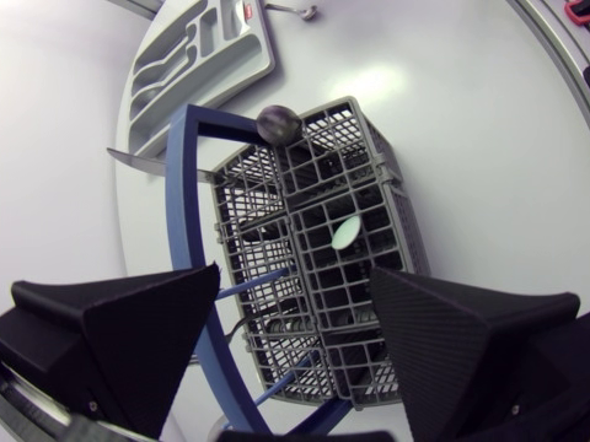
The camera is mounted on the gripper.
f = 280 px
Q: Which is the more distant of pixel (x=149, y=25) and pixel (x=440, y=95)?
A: pixel (x=149, y=25)
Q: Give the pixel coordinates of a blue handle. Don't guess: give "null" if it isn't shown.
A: (x=178, y=184)
